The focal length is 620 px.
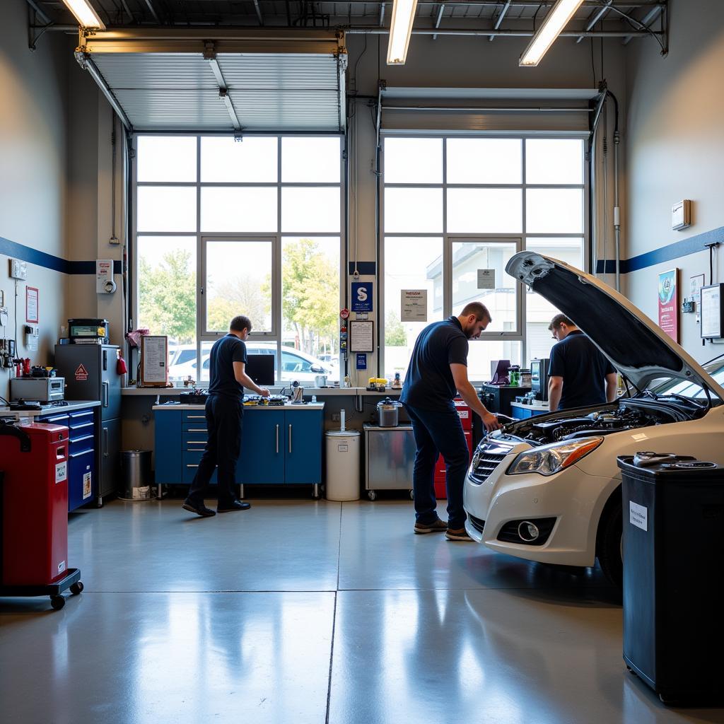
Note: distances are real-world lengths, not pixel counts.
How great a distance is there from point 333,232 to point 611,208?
3.03 m

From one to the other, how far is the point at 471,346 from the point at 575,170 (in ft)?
7.47

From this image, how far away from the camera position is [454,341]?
4133mm

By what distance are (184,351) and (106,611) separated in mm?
4007

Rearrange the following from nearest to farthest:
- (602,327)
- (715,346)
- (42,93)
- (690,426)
(690,426), (602,327), (715,346), (42,93)

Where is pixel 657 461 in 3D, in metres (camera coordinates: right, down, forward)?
(1.08, 0.36, 2.26)

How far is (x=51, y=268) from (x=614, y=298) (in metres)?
5.43

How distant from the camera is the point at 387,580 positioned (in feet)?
11.3

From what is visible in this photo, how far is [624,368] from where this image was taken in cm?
353

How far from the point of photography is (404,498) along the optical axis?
5992mm

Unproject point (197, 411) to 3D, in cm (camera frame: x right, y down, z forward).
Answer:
(-156, 47, 588)

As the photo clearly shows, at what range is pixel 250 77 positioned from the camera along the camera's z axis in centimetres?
568

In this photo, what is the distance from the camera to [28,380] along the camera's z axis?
201 inches

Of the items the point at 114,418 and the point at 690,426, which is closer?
the point at 690,426

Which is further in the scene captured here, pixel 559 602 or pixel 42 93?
pixel 42 93

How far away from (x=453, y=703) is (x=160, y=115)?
6218 mm

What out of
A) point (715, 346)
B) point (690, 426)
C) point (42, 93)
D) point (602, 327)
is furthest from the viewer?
point (42, 93)

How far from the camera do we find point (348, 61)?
6719 mm

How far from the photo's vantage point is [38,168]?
596cm

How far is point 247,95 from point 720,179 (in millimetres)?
4285

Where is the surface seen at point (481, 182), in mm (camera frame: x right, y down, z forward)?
(1322, -1977, 6848)

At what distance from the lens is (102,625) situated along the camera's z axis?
9.32 ft
